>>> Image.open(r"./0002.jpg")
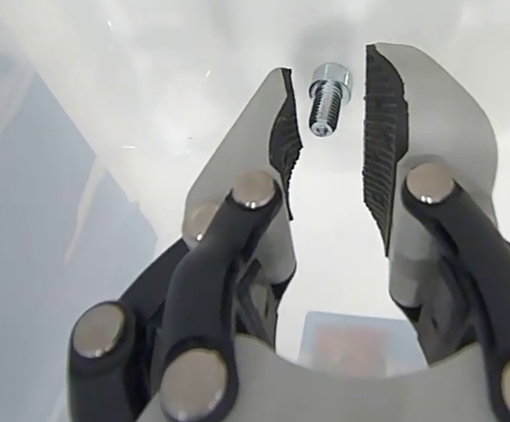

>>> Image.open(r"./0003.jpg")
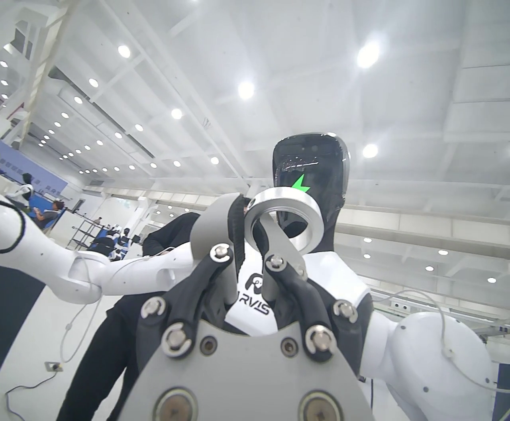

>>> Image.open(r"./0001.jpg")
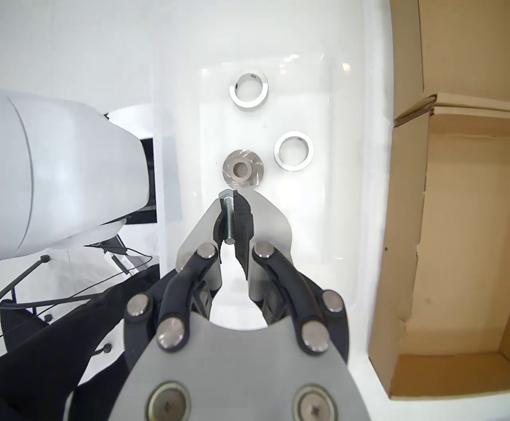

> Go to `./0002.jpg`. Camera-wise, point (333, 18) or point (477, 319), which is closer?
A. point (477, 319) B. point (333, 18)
A
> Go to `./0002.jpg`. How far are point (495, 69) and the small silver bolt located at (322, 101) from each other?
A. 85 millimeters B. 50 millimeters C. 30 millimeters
B
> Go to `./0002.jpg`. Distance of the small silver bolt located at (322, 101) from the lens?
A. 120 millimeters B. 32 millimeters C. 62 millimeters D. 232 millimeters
A
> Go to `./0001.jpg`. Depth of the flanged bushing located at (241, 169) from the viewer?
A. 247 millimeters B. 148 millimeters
A
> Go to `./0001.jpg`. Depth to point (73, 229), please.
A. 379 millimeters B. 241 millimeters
B
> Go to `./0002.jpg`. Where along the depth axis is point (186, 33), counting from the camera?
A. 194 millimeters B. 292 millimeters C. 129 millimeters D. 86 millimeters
C
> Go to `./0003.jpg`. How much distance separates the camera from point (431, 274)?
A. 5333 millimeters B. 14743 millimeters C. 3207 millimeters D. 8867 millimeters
A
